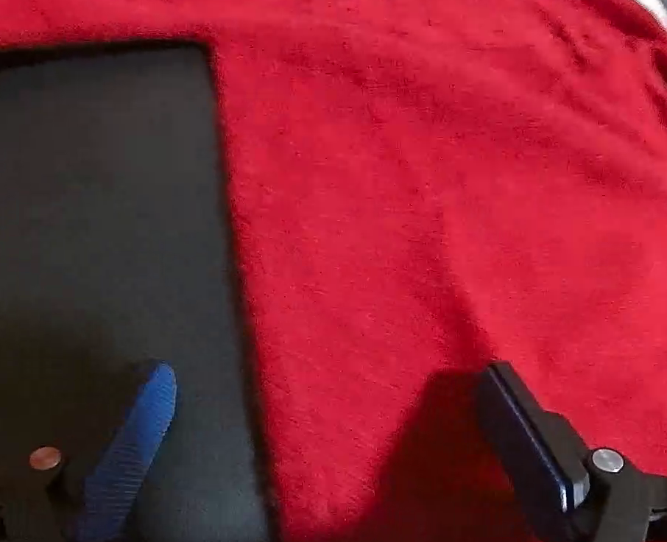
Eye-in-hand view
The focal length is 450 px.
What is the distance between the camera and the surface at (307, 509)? 10.8 centimeters
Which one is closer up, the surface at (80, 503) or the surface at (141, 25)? the surface at (80, 503)
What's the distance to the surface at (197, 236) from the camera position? 14.9 centimeters
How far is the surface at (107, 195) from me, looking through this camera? 15.2 centimeters
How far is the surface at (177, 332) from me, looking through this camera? 13.1 centimeters
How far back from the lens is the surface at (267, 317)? 13.5 centimeters
